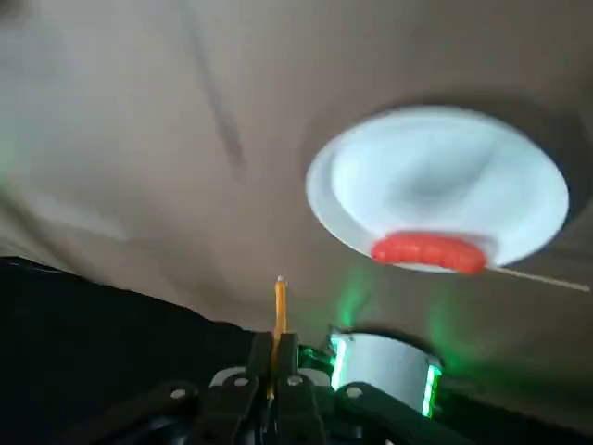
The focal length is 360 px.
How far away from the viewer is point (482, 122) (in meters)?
0.21

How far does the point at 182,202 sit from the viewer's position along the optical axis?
41.7 cm

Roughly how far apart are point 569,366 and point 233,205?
19.02 inches

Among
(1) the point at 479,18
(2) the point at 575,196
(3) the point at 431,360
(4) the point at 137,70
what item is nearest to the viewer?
(1) the point at 479,18

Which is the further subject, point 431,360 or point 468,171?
point 431,360

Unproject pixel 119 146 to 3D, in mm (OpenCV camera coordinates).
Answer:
(-181, -78, 362)

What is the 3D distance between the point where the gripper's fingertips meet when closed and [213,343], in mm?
667

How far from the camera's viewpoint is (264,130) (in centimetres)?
28.4

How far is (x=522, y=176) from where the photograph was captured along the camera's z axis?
0.779 feet

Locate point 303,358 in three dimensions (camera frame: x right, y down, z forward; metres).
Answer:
(0.012, 0.292, 0.778)

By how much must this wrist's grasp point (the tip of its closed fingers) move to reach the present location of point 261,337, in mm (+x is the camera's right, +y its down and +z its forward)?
(-6, -9, -13)

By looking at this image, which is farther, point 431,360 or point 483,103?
point 431,360

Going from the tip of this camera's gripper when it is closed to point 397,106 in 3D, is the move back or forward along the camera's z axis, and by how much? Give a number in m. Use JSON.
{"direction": "forward", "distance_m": 0.075}

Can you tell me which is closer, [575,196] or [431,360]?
[575,196]

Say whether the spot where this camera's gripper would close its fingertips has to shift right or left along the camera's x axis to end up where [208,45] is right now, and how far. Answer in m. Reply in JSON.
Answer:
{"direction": "left", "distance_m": 0.051}

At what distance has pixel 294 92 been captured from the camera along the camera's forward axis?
0.806 feet

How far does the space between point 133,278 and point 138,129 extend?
19.23 inches

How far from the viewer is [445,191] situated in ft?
0.90

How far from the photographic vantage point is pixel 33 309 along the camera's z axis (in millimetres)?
793

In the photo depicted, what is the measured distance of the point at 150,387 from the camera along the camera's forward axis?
72.1cm

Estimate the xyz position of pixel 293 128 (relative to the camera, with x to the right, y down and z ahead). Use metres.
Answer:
(-0.003, -0.073, 0.273)

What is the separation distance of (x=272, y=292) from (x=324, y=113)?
1.204 feet

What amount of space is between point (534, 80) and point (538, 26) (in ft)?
0.10

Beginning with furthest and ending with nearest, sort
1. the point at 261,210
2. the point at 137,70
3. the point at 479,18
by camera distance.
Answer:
the point at 261,210, the point at 137,70, the point at 479,18

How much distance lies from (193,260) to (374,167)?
0.37m

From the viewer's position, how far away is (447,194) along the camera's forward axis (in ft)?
0.90

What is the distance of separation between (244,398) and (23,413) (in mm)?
849
